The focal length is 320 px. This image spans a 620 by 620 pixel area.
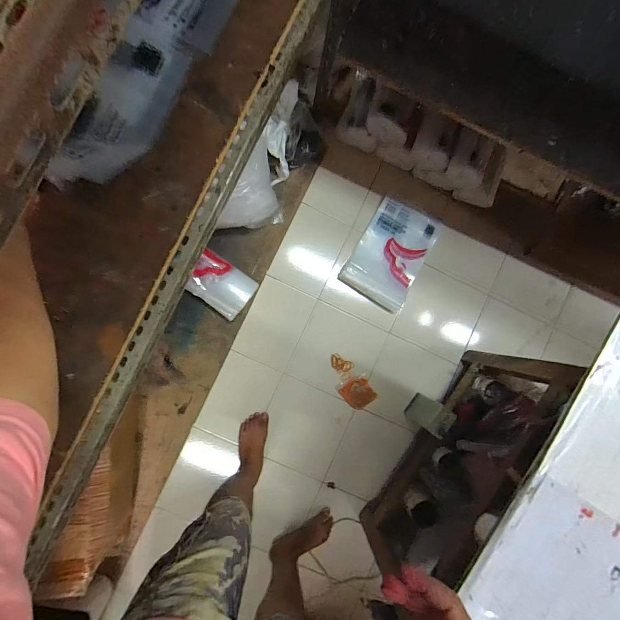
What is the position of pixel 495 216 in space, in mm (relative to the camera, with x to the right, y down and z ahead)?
(859, -433, 1467)

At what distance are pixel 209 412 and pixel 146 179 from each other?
0.911m

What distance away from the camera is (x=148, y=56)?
455mm

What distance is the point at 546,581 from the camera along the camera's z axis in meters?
0.376

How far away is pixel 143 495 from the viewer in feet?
3.644

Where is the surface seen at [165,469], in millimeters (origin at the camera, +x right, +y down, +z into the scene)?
(-520, 574, 1136)

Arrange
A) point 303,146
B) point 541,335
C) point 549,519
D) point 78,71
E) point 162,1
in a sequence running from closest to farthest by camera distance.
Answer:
point 78,71
point 549,519
point 162,1
point 303,146
point 541,335

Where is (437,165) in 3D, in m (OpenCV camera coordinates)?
(0.450, -0.512, 1.118)

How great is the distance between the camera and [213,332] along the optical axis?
1.137m

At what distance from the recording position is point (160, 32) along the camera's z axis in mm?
457

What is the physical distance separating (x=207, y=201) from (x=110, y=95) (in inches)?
7.46

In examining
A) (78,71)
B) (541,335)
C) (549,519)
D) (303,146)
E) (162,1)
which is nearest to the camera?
(78,71)

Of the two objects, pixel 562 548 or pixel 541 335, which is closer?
pixel 562 548

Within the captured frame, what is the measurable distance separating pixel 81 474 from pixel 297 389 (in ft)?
2.630

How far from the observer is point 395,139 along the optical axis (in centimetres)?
115.5

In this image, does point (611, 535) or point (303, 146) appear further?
point (303, 146)

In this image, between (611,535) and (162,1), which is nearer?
(611,535)

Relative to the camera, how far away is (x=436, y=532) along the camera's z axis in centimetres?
94.4

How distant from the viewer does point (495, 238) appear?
1.490 meters

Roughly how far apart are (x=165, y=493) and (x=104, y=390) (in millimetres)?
898

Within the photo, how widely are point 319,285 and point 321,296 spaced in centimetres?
4.4

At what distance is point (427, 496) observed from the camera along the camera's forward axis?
984 mm

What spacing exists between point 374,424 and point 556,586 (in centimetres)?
82.9
